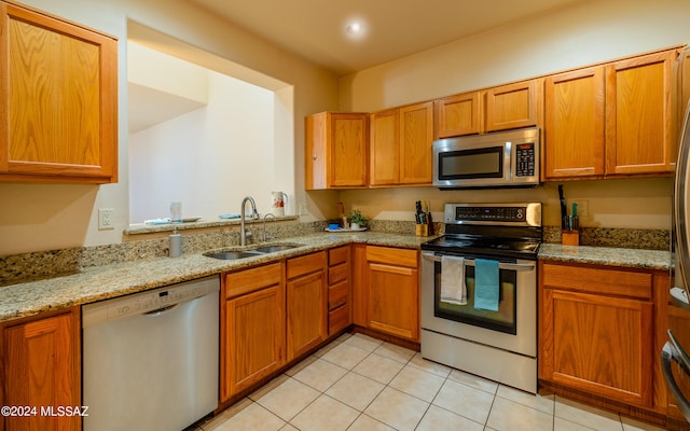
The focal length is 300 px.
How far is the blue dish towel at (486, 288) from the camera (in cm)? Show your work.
Opposite edges: (487, 259), (486, 310)
True span ≈ 34.6 cm
Span in pixels = sqrt((487 - 486)^2 + (310 - 259)^2) = 51 px
Depth = focal length * true span / span in pixels = 300 * 34.6 / 51 = 203.5 cm
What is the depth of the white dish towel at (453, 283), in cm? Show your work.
Opposite edges: (454, 256), (454, 304)
True span ≈ 34.7 cm
Span in pixels = 304 - 256 = 48 px
Depth = focal length * true span / span in pixels = 300 * 34.7 / 48 = 216.9 cm
